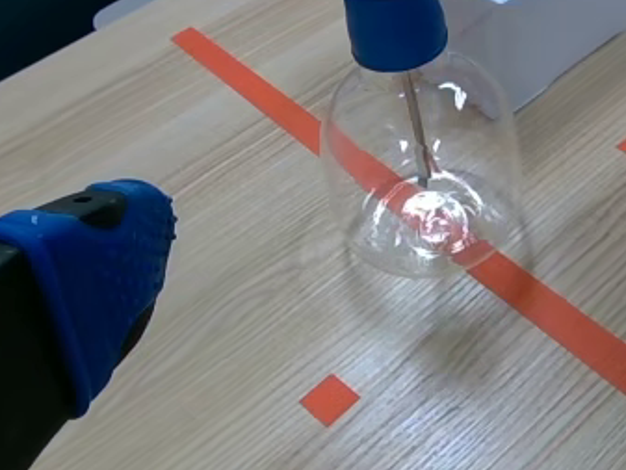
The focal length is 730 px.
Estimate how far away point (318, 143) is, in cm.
43.9
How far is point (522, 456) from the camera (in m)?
0.294
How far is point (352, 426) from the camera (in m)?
0.313
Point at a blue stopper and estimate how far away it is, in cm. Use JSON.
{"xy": [398, 23], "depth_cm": 27.9}
